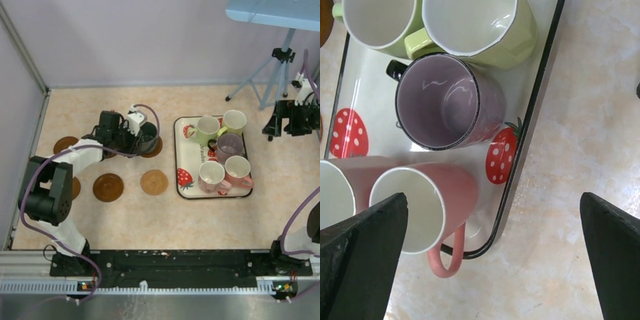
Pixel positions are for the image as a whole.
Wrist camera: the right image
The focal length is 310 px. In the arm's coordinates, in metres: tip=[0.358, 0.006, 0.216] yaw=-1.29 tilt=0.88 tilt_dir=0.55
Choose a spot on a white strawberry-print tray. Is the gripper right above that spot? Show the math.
White strawberry-print tray: at (361, 91)
Spot straight below the gripper: (552, 170)
Gap right in the picture ≈ -0.256 m
Gap up in the picture ≈ 0.100 m
Picture right, in the arm's axes = (cos(yaw), sin(yaw)) = (cos(-1.29), sin(-1.29)) = (0.277, -0.961)
Picture up, in the arm's axes = (-sin(yaw), cos(yaw)) = (0.961, 0.277)
Move = gap right × picture right + gap up × picture up = -0.256 × (0.277, -0.961) + 0.100 × (0.961, 0.277) = (0.025, 0.274) m
Goal = tip + move = (0.358, 0.006) + (0.025, 0.274) = (0.383, 0.280) m
Distance to move = √(0.025² + 0.274²) = 0.275 m
Lined up (within 0.02 m)? 0.275 ≥ 0.02, so no
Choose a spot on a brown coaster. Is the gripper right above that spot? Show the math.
Brown coaster: at (321, 24)
Spot straight below the gripper: (552, 170)
Gap right in the picture ≈ -0.315 m
Gap up in the picture ≈ 0.193 m
Picture right, in the arm's axes = (cos(yaw), sin(yaw)) = (cos(-1.29), sin(-1.29)) = (0.277, -0.961)
Picture up, in the arm's axes = (-sin(yaw), cos(yaw)) = (0.961, 0.277)
Move = gap right × picture right + gap up × picture up = -0.315 × (0.277, -0.961) + 0.193 × (0.961, 0.277) = (0.098, 0.356) m
Goal = tip + move = (0.358, 0.006) + (0.098, 0.356) = (0.456, 0.362) m
Distance to move = √(0.098² + 0.356²) = 0.369 m
Lined up (within 0.02 m)? 0.369 ≥ 0.02, so no
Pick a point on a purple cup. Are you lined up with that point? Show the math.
Purple cup: at (443, 102)
Spot straight below the gripper: (552, 170)
Gap right in the picture ≈ -0.125 m
Gap up in the picture ≈ 0.078 m
Picture right, in the arm's axes = (cos(yaw), sin(yaw)) = (cos(-1.29), sin(-1.29)) = (0.277, -0.961)
Picture up, in the arm's axes = (-sin(yaw), cos(yaw)) = (0.961, 0.277)
Move = gap right × picture right + gap up × picture up = -0.125 × (0.277, -0.961) + 0.078 × (0.961, 0.277) = (0.040, 0.142) m
Goal = tip + move = (0.358, 0.006) + (0.040, 0.142) = (0.398, 0.148) m
Distance to move = √(0.040² + 0.142²) = 0.148 m
Lined up (within 0.02 m)? 0.148 ≥ 0.02, so no
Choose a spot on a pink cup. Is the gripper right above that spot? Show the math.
Pink cup: at (429, 205)
Spot straight below the gripper: (552, 170)
Gap right in the picture ≈ -0.110 m
Gap up in the picture ≈ -0.032 m
Picture right, in the arm's axes = (cos(yaw), sin(yaw)) = (cos(-1.29), sin(-1.29)) = (0.277, -0.961)
Picture up, in the arm's axes = (-sin(yaw), cos(yaw)) = (0.961, 0.277)
Move = gap right × picture right + gap up × picture up = -0.110 × (0.277, -0.961) + (-0.032) × (0.961, 0.277) = (-0.061, 0.097) m
Goal = tip + move = (0.358, 0.006) + (-0.061, 0.097) = (0.297, 0.103) m
Distance to move = √((-0.061)² + 0.097²) = 0.115 m
Lined up (within 0.02 m)? 0.115 ≥ 0.02, so no
